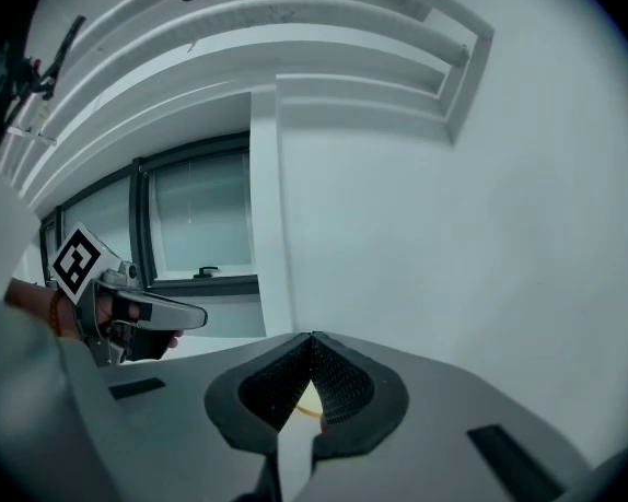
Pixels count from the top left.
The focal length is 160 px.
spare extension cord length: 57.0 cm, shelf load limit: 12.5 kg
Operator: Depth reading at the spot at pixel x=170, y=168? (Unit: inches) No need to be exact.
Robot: Approximately 31 inches.
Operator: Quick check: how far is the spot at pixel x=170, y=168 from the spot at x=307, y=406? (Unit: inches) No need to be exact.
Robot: Around 54 inches.
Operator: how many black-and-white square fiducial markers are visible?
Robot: Just one
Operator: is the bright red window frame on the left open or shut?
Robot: The window frame is dark grey or black, not red.
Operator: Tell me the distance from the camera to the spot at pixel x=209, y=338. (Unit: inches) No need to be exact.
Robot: The spot at pixel x=209, y=338 sits about 23 inches away.
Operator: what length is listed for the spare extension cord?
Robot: The spare extension cord is listed as 57.0 cm long.
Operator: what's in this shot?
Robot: A fisheye view past dark textured gripper fingers toward a white wall and dark-framed windows, with a hand on the left holding another gripper-like device that has a square marker on it.
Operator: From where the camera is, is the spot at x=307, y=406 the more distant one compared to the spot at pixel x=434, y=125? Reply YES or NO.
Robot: NO
